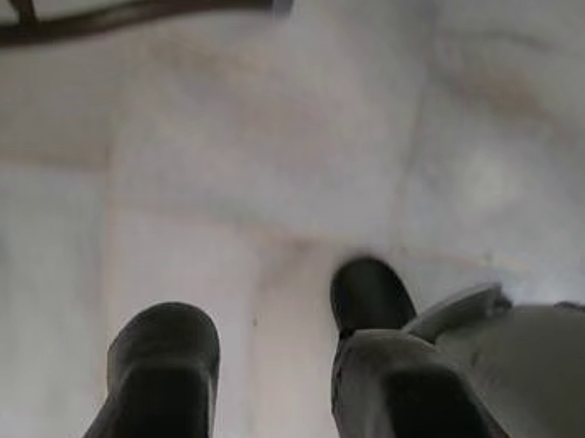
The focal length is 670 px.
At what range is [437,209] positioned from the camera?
0.63m

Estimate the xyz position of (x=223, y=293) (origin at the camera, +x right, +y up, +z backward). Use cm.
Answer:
(-6.5, -7.0, -62.2)

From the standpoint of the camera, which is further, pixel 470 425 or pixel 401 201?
pixel 401 201

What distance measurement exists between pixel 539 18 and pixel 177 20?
1.062 feet

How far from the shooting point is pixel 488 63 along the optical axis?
63.3cm

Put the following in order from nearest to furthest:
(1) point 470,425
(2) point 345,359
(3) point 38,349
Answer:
1. (1) point 470,425
2. (2) point 345,359
3. (3) point 38,349

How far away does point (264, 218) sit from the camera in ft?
2.05

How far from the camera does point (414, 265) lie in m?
0.63

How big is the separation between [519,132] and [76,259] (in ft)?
1.39

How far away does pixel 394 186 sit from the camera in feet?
2.06

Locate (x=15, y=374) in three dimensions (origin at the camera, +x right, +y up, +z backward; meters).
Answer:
(-0.268, -0.150, -0.616)

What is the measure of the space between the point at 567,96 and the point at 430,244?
0.580 ft

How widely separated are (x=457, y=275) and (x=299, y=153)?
0.597 ft

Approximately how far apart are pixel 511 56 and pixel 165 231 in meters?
0.35

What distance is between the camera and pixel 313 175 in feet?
2.05

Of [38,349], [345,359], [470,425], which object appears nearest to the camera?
[470,425]

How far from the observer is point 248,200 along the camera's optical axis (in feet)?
2.05

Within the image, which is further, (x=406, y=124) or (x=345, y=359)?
(x=406, y=124)

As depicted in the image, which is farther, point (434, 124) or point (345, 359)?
point (434, 124)

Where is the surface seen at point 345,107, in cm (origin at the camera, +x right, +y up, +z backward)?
(4.6, 10.0, -62.8)

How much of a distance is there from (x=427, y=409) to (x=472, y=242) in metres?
0.58

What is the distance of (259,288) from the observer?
0.62 m

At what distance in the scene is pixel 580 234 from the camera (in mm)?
632
